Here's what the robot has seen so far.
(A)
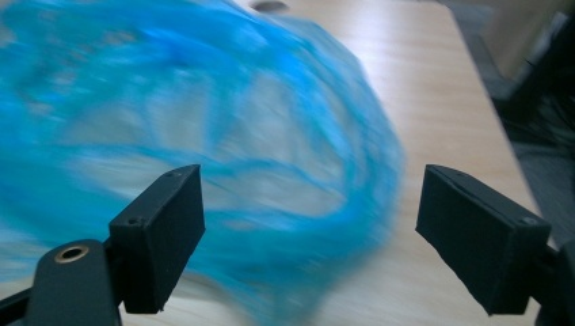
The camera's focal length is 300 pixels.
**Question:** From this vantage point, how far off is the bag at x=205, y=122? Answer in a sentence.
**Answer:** The z-distance from the camera to the bag at x=205, y=122 is 0.237 m.

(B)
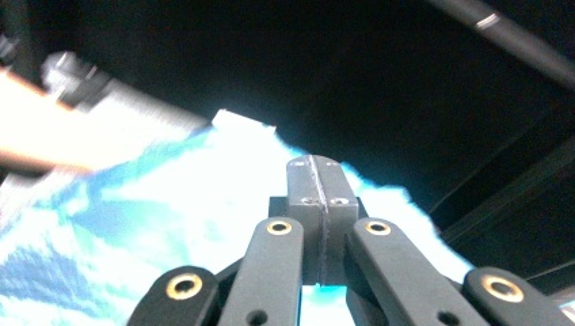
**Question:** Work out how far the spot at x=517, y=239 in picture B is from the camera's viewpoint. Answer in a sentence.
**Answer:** Relative to the camera, the spot at x=517, y=239 in picture B sits at a depth of 1.226 m.

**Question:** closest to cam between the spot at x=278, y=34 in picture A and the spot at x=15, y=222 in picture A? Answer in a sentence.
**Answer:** Comparing the spot at x=278, y=34 in picture A and the spot at x=15, y=222 in picture A, the smaller distance from the camera belongs to the spot at x=15, y=222 in picture A.

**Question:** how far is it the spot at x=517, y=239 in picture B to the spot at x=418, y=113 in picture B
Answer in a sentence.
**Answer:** Between the spot at x=517, y=239 in picture B and the spot at x=418, y=113 in picture B, the distance is 0.696 m.

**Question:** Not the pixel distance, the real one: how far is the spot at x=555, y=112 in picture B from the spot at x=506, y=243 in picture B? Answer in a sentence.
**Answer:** Taking depth into account, the spot at x=555, y=112 in picture B and the spot at x=506, y=243 in picture B are 0.568 m apart.

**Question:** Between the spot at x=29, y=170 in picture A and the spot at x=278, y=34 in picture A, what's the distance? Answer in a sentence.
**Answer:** Measured point to point, the spot at x=29, y=170 in picture A and the spot at x=278, y=34 in picture A are 0.229 m apart.

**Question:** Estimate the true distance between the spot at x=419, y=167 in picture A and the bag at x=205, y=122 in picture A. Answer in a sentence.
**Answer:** The distance separating the spot at x=419, y=167 in picture A and the bag at x=205, y=122 in picture A is roughly 0.167 m.

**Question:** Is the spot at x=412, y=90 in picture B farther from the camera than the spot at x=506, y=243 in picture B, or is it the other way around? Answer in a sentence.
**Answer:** For the spot at x=412, y=90 in picture B versus the spot at x=506, y=243 in picture B, the deeper object is the spot at x=506, y=243 in picture B.

